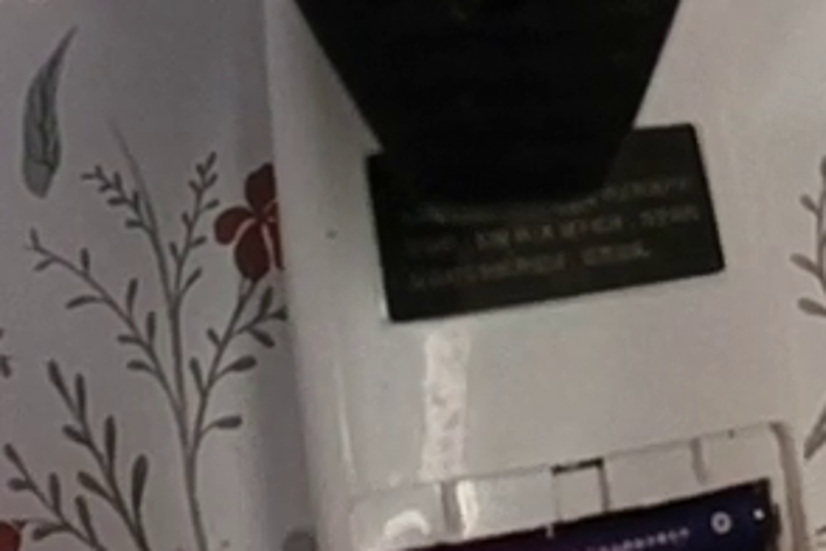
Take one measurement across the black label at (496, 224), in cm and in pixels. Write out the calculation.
Real span ≈ 3.6 cm
Endpoints: (380, 241), (709, 194)
Span in the image = √((709 − 380)² + (241 − 194)²) = 332 px
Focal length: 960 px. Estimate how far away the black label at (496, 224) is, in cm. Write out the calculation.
Distance from the camera = focal length × real span / span in the image = 960 × 3.6 / 332 = 10.4 cm
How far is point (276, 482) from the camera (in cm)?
11.5
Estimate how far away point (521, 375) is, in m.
0.097
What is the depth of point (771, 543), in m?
0.095
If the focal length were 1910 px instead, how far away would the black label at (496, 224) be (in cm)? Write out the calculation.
Distance from the camera = focal length × real span / span in the image = 1910 × 3.6 / 332 = 20.7 cm
